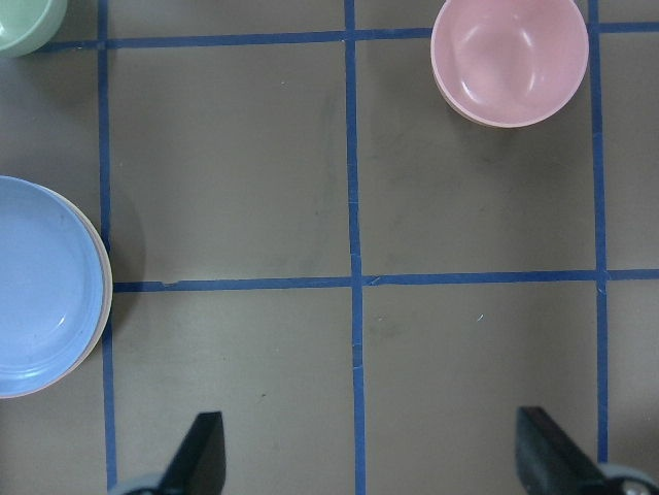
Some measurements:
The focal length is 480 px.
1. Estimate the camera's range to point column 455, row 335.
about 18.4 inches
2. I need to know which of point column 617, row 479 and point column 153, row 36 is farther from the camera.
point column 153, row 36
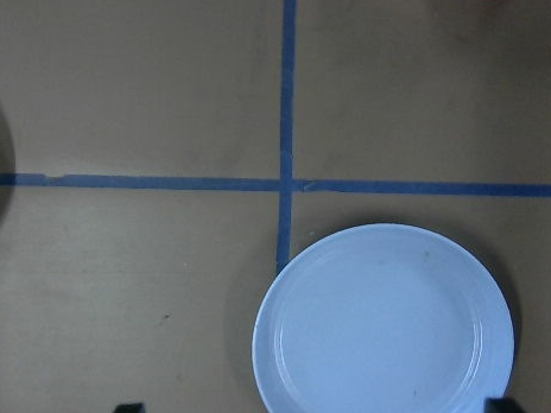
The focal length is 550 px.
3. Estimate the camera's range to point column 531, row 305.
about 17.5 inches
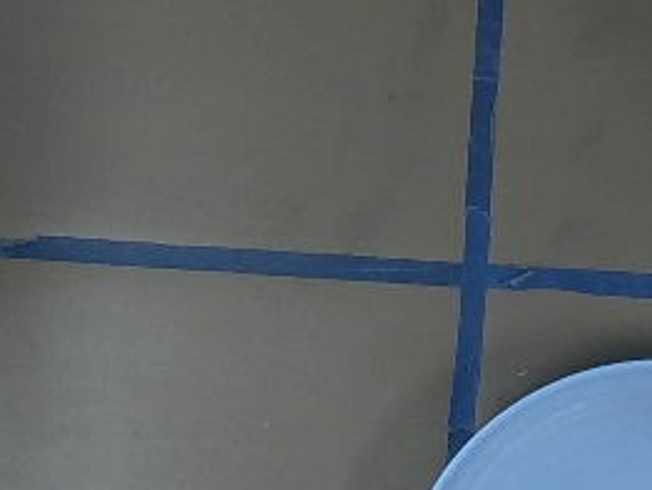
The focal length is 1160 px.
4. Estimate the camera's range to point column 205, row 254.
about 18.4 inches
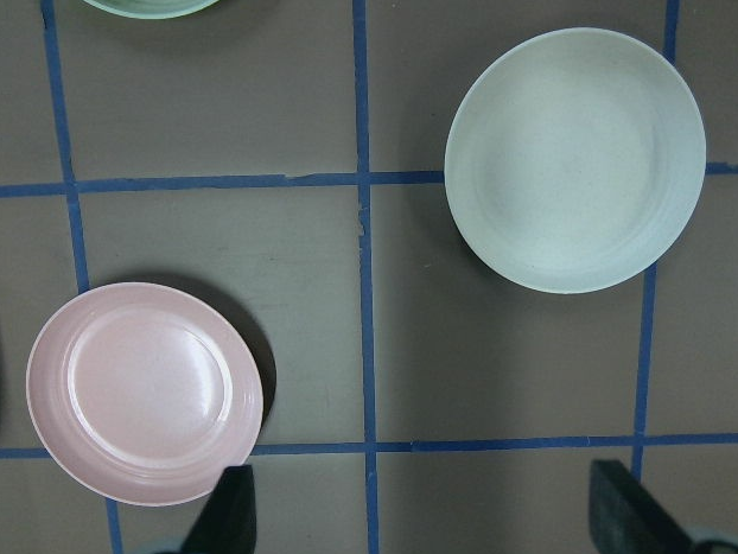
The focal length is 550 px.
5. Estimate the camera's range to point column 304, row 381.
about 19.3 inches
